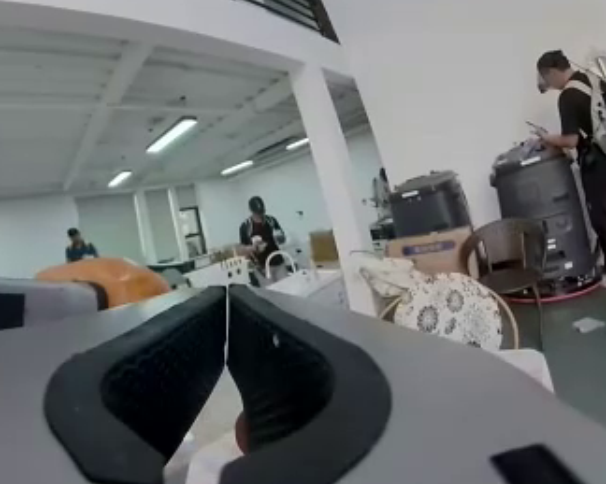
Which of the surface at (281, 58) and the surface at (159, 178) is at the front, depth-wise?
the surface at (281, 58)
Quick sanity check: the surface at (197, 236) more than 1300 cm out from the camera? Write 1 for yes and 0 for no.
0
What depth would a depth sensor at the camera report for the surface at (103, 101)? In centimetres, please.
~186 cm
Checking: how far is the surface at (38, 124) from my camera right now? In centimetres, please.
~189 cm
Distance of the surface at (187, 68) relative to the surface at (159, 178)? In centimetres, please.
~335 cm
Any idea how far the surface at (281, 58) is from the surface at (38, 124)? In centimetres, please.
~260 cm
